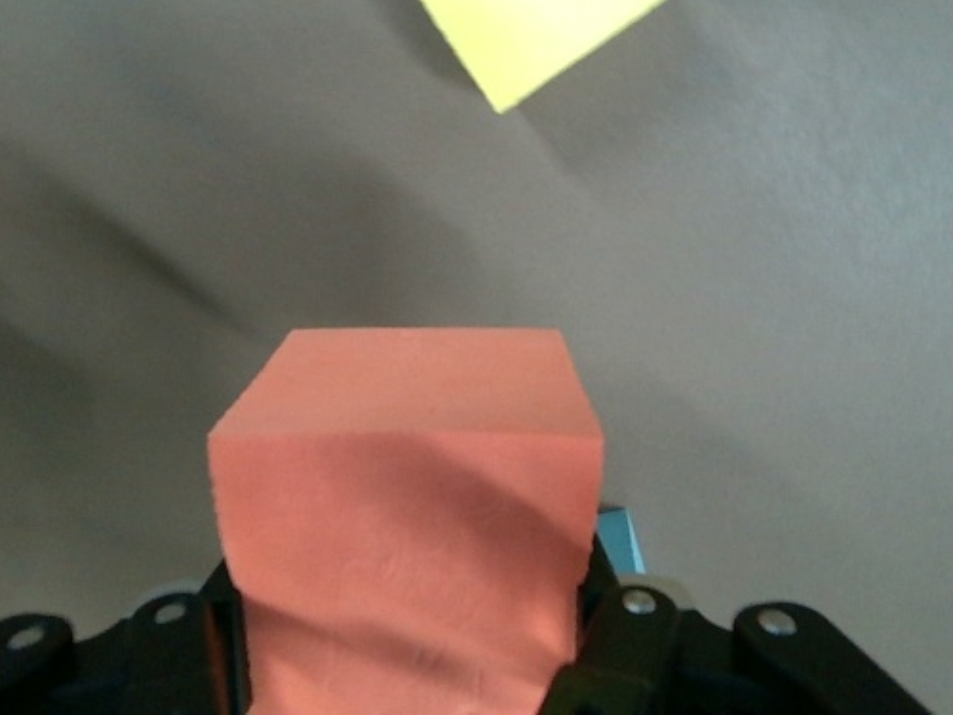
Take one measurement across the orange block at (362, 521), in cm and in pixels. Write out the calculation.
Physical span ≈ 5.7 cm
Edge pixels: (219, 521), (594, 521)
Apparent span = 594 - 219 = 375 px
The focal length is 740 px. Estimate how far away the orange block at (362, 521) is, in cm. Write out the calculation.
Depth = focal length · physical span / apparent span = 740 · 5.7 / 375 = 11.2 cm
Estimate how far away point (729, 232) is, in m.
0.259
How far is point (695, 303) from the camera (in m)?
0.267
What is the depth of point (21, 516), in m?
0.324
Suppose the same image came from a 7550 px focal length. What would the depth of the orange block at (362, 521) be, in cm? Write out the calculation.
Depth = focal length · physical span / apparent span = 7550 · 5.7 / 375 = 114.8 cm
